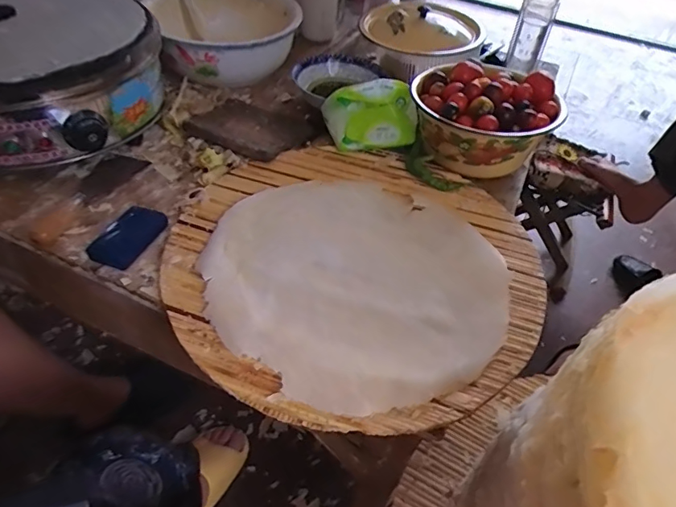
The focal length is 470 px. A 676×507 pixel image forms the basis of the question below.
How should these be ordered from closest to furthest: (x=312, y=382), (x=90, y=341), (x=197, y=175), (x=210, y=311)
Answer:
(x=312, y=382), (x=210, y=311), (x=197, y=175), (x=90, y=341)

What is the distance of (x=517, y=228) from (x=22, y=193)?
2.251 ft

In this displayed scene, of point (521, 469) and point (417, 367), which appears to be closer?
point (521, 469)

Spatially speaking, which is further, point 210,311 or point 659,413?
point 210,311

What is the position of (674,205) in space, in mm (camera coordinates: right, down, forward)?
(1149, -163, 1601)

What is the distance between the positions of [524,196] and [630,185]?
0.24 m

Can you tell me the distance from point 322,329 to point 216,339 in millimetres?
111

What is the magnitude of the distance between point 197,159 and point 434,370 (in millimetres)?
468

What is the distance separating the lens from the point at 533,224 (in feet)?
4.20

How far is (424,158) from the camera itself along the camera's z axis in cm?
74.4

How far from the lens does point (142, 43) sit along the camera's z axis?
720 mm

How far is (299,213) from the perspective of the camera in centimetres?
61.7

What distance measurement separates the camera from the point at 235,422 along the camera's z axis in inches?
37.97

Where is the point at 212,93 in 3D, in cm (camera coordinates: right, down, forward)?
(-25.1, -31.8, 93.3)

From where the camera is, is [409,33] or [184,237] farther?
[409,33]

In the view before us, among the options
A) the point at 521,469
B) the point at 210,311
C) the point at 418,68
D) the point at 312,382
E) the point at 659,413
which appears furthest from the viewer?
the point at 418,68

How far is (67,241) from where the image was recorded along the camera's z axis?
58.7 cm

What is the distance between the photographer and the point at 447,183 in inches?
28.13

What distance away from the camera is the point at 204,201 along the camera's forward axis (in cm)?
65.0

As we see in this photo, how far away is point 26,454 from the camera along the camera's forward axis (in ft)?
2.87

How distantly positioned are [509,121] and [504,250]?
20.3cm

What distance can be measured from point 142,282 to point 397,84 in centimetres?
49.3

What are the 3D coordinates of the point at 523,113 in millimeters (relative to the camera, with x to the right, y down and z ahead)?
(268, -201, 677)
